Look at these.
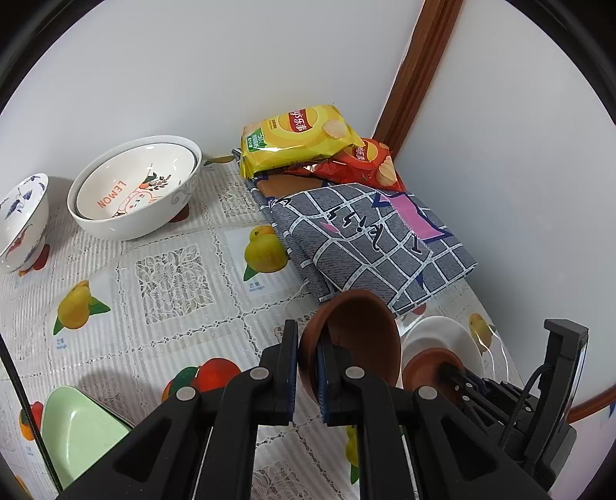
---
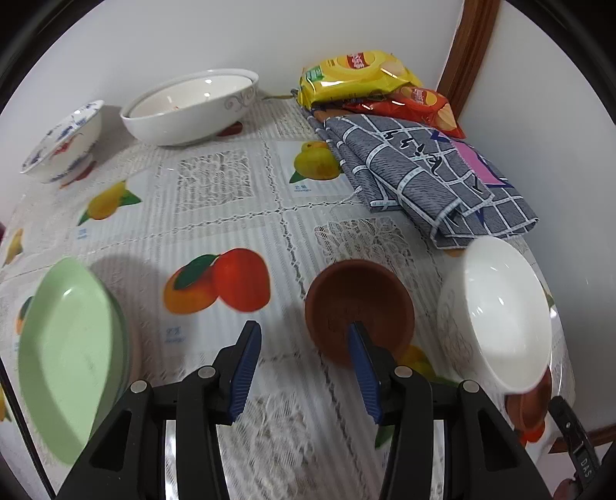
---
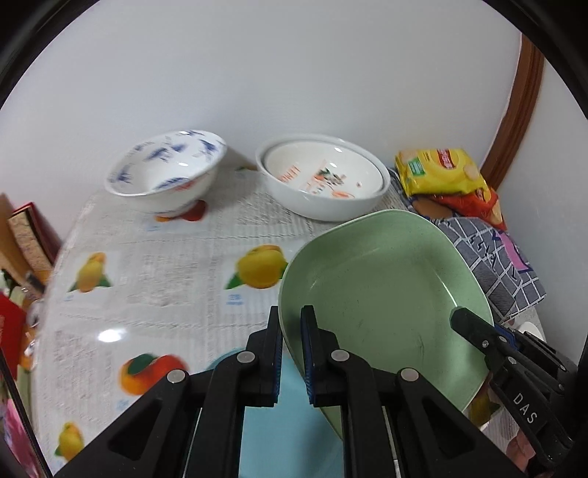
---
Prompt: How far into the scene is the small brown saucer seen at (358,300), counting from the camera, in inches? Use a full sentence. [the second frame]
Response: Seen from the camera, the small brown saucer seen at (358,300) lies at a depth of 6.2 inches.

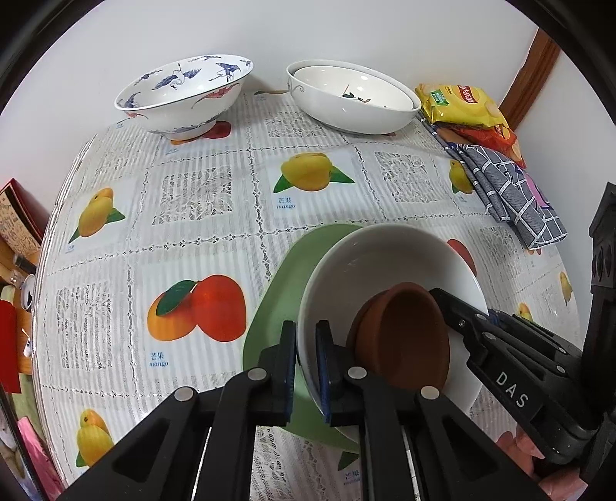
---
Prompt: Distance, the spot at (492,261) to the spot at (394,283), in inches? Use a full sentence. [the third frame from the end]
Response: In the real scene, the spot at (492,261) and the spot at (394,283) are separated by 3.8 inches, point to point.

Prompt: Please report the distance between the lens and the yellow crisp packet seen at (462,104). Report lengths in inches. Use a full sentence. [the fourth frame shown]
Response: The estimated depth of the yellow crisp packet seen at (462,104) from the camera is 11.2 inches.

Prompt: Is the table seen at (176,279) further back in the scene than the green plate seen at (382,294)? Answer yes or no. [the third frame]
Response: Yes

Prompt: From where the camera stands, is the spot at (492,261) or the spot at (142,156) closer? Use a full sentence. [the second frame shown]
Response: Between the spot at (492,261) and the spot at (142,156), the lens is nearest to the spot at (492,261).

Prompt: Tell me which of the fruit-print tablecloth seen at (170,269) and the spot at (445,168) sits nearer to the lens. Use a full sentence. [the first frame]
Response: Depth-wise, of the fruit-print tablecloth seen at (170,269) and the spot at (445,168), the nearer is the fruit-print tablecloth seen at (170,269).

